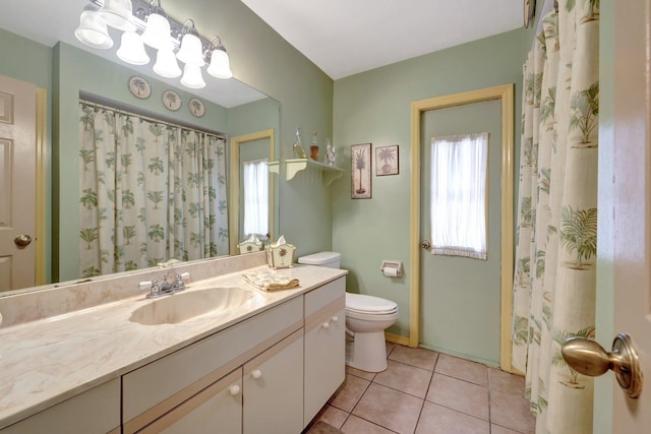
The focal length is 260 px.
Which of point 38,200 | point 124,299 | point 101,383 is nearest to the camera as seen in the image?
point 101,383

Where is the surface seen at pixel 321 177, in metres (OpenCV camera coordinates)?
(-0.03, -0.37, 2.45)

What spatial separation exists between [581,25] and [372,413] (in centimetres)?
188

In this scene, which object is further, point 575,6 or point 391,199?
point 391,199

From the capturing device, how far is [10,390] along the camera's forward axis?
533 mm

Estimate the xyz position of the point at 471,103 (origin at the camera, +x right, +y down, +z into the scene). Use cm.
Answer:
(116, -90, 205)

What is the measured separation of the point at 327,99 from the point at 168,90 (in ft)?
5.10

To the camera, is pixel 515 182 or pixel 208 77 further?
pixel 515 182

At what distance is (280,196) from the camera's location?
198cm

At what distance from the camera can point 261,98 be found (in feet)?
5.89

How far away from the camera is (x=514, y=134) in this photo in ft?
6.15

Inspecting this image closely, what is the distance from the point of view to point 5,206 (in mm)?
845

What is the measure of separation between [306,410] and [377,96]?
242 centimetres

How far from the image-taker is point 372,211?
2.42 m

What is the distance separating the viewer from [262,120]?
1803 millimetres

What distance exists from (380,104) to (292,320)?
202 centimetres

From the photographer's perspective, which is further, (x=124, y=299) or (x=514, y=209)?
(x=514, y=209)

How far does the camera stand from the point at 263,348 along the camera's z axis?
41.4 inches

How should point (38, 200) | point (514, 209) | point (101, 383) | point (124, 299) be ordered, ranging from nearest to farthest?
1. point (101, 383)
2. point (38, 200)
3. point (124, 299)
4. point (514, 209)

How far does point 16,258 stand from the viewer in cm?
89

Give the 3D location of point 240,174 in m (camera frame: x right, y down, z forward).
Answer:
(-0.54, -0.27, 1.66)

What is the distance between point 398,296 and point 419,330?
0.34m

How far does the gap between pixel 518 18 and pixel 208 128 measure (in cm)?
218
